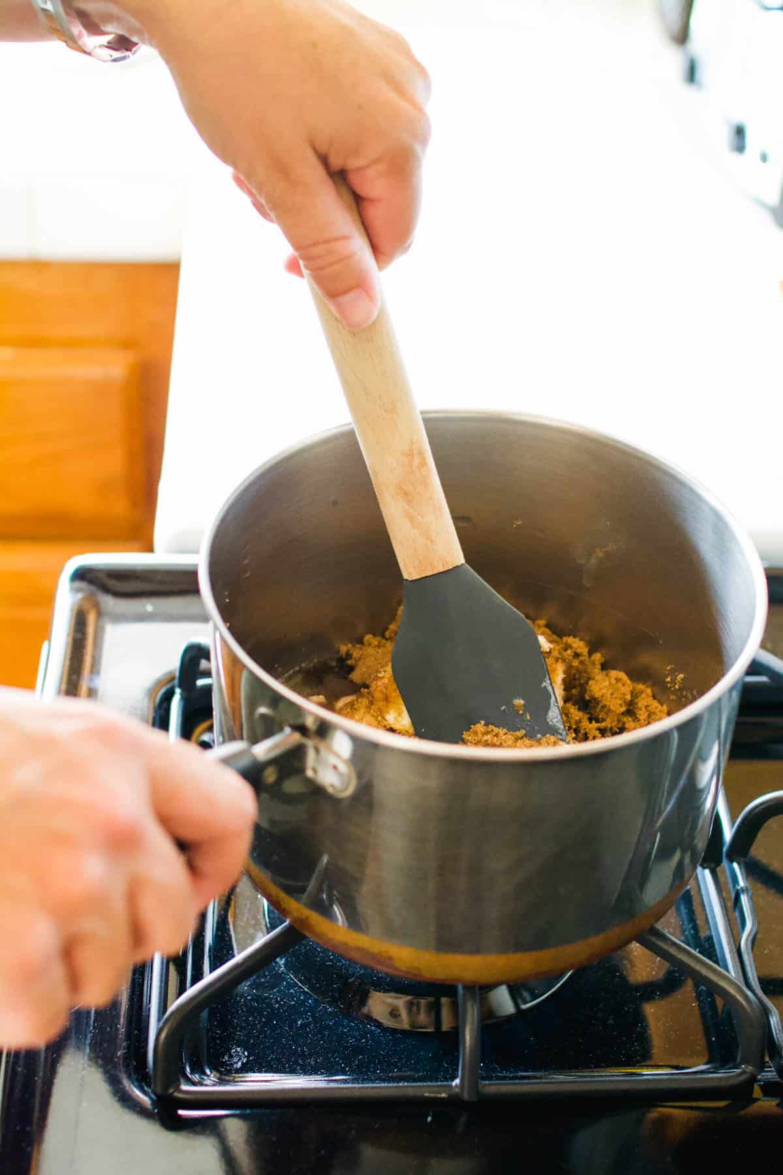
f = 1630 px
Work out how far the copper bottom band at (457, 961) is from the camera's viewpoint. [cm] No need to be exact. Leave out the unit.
55
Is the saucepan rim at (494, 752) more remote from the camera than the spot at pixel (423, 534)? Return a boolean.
false
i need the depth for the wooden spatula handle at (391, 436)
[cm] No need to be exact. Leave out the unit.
63
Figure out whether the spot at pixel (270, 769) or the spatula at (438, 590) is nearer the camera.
spot at pixel (270, 769)
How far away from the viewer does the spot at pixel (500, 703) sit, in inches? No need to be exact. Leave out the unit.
26
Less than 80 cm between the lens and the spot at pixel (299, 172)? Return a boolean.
true
